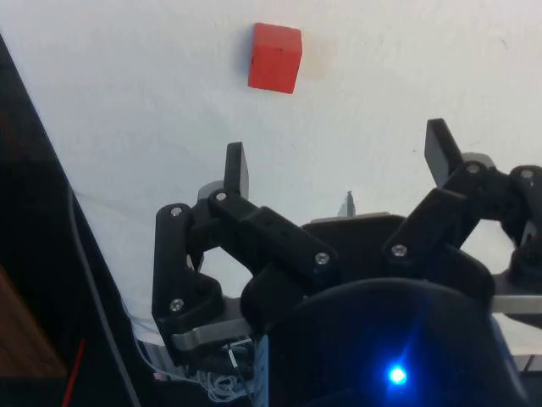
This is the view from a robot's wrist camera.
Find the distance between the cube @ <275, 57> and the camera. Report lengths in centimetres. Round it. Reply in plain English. The camera is separated from the cube @ <275, 57> by 52cm.
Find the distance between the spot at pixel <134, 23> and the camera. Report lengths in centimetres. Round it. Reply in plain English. The camera is separated from the spot at pixel <134, 23> by 55cm.
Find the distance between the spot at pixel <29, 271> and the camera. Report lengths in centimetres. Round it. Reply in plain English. The camera is separated from the spot at pixel <29, 271> by 155cm.
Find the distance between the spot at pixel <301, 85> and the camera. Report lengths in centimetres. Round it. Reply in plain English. The camera is separated from the spot at pixel <301, 85> by 60cm.
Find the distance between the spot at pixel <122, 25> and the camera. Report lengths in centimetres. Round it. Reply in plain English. The camera is separated from the spot at pixel <122, 25> by 55cm.
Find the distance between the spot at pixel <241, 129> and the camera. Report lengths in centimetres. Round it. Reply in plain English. The camera is separated from the spot at pixel <241, 129> by 64cm.
